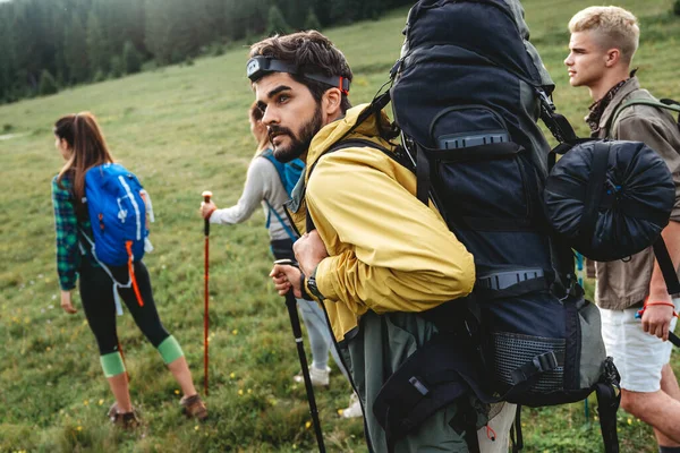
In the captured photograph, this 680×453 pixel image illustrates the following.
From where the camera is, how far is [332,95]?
284 cm

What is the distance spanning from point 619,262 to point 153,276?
26.2 feet

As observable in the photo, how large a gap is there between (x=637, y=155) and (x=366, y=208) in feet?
3.42

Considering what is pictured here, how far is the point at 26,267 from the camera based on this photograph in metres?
11.1

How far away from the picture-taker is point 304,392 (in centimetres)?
544

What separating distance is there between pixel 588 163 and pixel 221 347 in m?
5.46

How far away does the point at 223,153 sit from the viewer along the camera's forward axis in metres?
18.5

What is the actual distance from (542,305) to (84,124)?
179 inches

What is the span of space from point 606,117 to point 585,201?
1.75 metres

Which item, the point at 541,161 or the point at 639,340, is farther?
the point at 639,340

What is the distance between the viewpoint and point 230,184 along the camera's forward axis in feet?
48.1

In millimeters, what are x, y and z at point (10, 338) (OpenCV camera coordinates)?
(-4897, 1660, 7797)

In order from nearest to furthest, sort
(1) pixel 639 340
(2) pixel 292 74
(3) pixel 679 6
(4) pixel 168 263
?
(2) pixel 292 74 → (1) pixel 639 340 → (4) pixel 168 263 → (3) pixel 679 6

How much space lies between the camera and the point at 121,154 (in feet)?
72.5

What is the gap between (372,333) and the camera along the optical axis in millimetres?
2262

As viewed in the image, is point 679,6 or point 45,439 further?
point 679,6

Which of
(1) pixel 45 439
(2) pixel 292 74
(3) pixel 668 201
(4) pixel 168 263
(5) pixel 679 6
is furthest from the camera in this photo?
(5) pixel 679 6

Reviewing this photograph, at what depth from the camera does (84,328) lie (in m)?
7.63

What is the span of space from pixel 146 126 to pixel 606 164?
2927cm

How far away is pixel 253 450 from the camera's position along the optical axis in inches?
181

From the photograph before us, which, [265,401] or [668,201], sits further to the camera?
[265,401]

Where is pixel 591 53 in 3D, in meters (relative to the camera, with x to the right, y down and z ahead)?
(1.73, -1.19, 3.61)

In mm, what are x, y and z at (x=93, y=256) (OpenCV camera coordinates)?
(-2318, 282, 4930)
